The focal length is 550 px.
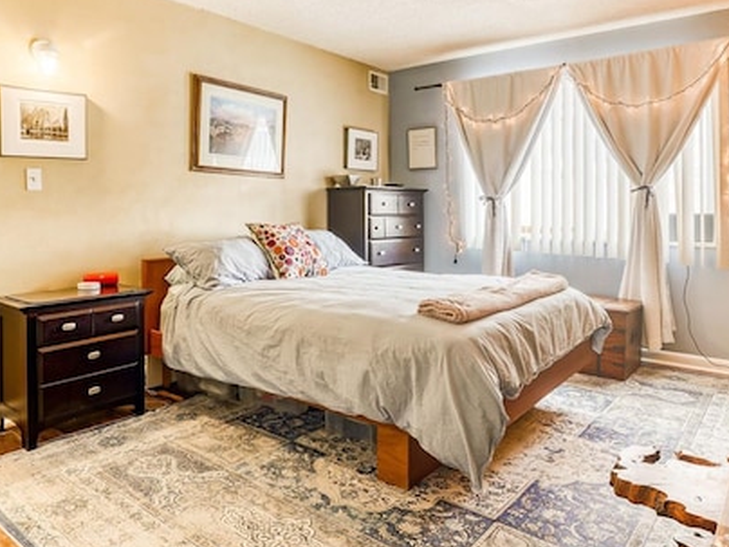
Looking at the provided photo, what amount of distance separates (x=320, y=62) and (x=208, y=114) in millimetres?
1414

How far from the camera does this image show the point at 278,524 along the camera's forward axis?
2.07 m

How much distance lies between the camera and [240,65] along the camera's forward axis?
4152 mm

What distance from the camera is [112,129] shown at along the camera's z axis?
339 centimetres

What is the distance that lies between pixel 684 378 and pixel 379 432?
265cm

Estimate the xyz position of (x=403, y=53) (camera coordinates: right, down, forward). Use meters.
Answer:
(0.35, -2.05, 5.03)

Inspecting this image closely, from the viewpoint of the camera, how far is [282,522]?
209 cm

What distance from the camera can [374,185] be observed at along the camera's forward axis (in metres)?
5.05

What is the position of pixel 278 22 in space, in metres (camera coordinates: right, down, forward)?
(-0.67, -1.95, 4.14)

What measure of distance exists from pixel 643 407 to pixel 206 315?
257 centimetres

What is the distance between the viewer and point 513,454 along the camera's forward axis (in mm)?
2708

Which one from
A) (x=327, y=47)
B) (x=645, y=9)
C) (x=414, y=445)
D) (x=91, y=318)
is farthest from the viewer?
(x=327, y=47)

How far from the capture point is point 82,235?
3.29 metres

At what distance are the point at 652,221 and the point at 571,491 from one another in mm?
2559

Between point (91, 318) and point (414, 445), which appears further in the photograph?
point (91, 318)

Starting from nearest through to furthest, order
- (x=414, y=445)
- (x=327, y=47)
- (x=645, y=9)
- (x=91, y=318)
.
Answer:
1. (x=414, y=445)
2. (x=91, y=318)
3. (x=645, y=9)
4. (x=327, y=47)

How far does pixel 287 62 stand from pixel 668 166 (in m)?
3.07

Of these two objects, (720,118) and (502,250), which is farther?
(502,250)

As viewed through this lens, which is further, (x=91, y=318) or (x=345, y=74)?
(x=345, y=74)

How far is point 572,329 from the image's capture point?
3077mm

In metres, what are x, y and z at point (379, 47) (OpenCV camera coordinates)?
(0.13, -2.02, 4.83)

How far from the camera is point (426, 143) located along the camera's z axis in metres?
5.44

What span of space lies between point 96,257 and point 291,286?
4.06 ft
